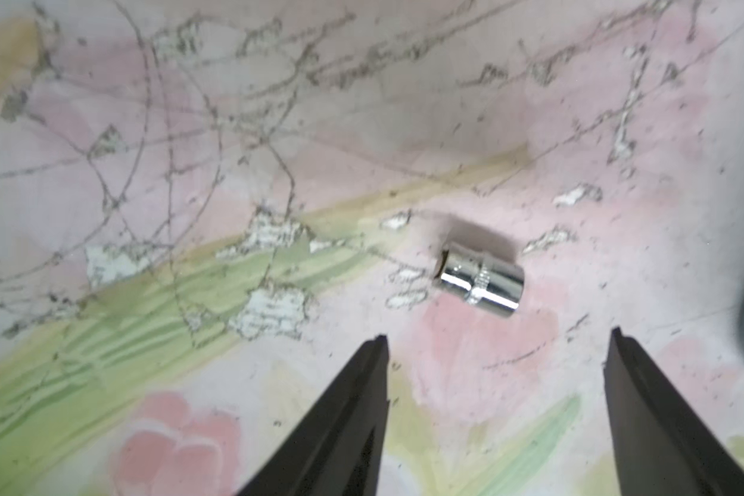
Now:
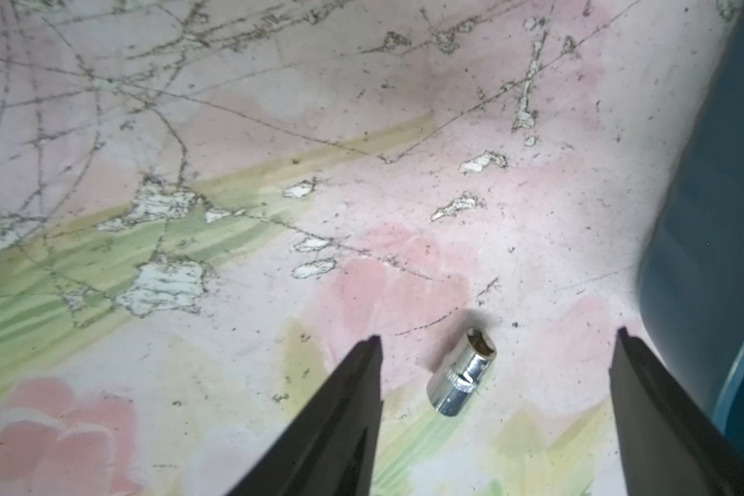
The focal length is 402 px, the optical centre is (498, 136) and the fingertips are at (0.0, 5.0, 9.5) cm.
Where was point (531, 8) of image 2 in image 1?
[631, 35]
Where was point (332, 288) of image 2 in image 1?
[423, 319]
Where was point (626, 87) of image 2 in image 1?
[732, 115]
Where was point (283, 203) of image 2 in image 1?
[379, 234]
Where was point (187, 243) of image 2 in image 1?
[292, 271]
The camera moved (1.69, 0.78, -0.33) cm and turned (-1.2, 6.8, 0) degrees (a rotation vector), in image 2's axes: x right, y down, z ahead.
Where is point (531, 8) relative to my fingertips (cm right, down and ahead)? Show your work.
Same point in image 1: (631, 35)
Lens distortion: small
Corrected for the turn = (631, 35) rotated by (1.2, -6.8, 0) degrees = (580, 29)
Disparity in x = 580 − 531 = 49 px
Pixels from centre = 580 − 498 = 82 px
Depth = (focal length × move right − pixels from centre × move ahead) ÷ disparity = (402 × 1.69 − 82 × (-0.33)) ÷ 49 = (679.38 − (-27.06)) ÷ 49 = 706.44 ÷ 49 = 14.4 cm
Right of the camera ≈ 1.2 cm
Down from the camera ≈ -4.3 cm
From the fingertips = (right, down, depth) − fingertips = (1.2, -4.3, 14.4) − (0.0, 5.0, 9.5) = (1.2, -9.3, 4.9) cm
If I closed now, would that point be between the fingertips? no
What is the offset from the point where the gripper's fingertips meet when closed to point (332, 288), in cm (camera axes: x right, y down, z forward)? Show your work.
Same point in image 1: (423, 319)
Lens distortion: small
Corrected for the turn = (423, 319) rotated by (1.2, -6.8, 0) degrees = (373, 314)
Disparity in x = 373 − 332 = 41 px
Pixels from centre = 373 − 498 = -125 px
Depth = (focal length × move right − pixels from centre × move ahead) ÷ disparity = (402 × 1.69 − (-125) × (-0.33)) ÷ 41 = (679.38 − 41.25) ÷ 41 = 638.13 ÷ 41 = 15.6 cm
Right of the camera ≈ -6.4 cm
Down from the camera ≈ 5.5 cm
From the fingertips = (right, down, depth) − fingertips = (-6.4, 5.5, 15.6) − (0.0, 5.0, 9.5) = (-6.4, 0.5, 6.1) cm
If I closed now, would that point be between the fingertips? no
